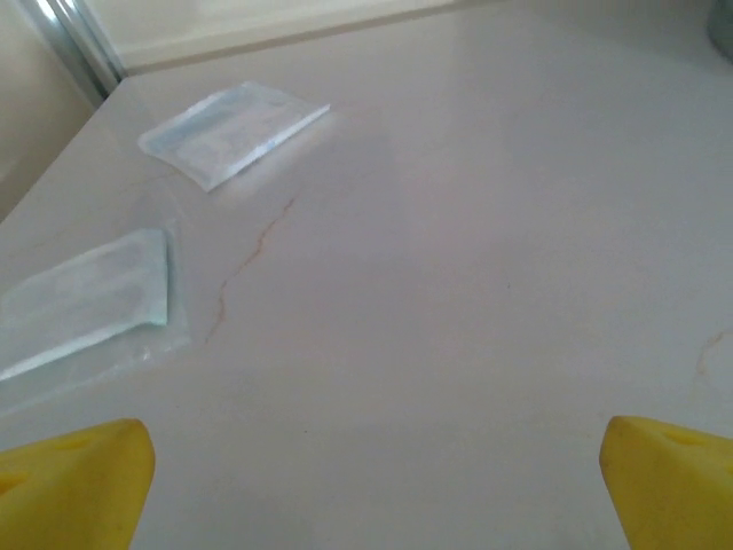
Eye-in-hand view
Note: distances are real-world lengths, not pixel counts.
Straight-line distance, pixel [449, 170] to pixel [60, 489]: 8 inches.
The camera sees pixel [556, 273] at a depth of 7 inches.
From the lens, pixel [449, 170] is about 9 inches away.
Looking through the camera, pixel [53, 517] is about 3 inches away.
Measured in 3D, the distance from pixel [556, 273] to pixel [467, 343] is 2 inches.
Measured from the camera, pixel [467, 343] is 6 inches away.
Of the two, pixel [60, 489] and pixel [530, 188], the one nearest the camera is pixel [60, 489].
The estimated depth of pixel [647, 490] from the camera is 3 inches.
